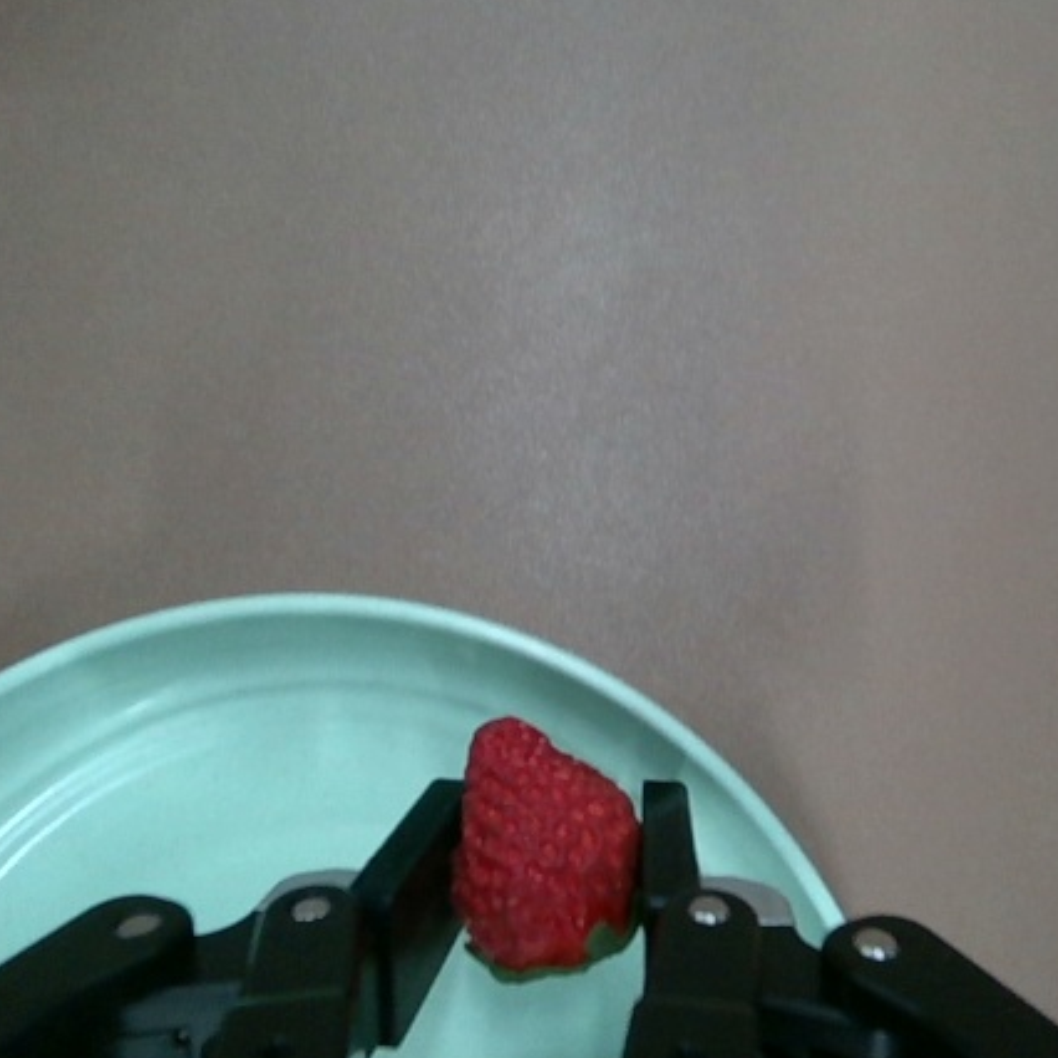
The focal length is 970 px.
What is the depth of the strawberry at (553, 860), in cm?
13.7
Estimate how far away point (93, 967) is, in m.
0.103
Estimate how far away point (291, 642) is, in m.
0.166
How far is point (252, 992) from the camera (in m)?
0.095
